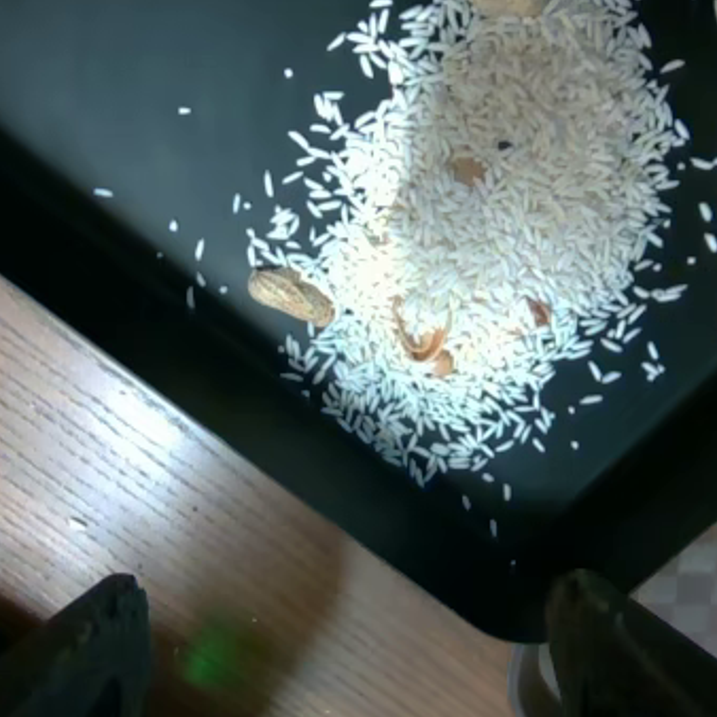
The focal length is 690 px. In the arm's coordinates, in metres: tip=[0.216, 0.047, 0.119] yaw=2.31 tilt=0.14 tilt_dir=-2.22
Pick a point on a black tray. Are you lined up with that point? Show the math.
Black tray: pixel (62, 66)
Spot straight below the gripper: (351, 346)
Gap right in the picture ≈ -0.084 m
Gap up in the picture ≈ 0.082 m
Picture right, in the arm's axes = (cos(yaw), sin(yaw)) = (cos(2.31), sin(2.31)) = (-0.674, 0.739)
Picture up, in the arm's axes = (-sin(yaw), cos(yaw)) = (-0.739, -0.674)
Move = gap right × picture right + gap up × picture up = -0.084 × (-0.674, 0.739) + 0.082 × (-0.739, -0.674) = (-0.004, -0.117) m
Goal = tip + move = (0.216, 0.047) + (-0.004, -0.117) = (0.212, -0.070) m
Distance to move = √((-0.004)² + (-0.117)²) = 0.117 m
Lined up (within 0.02 m)? 0.117 ≥ 0.02, so no
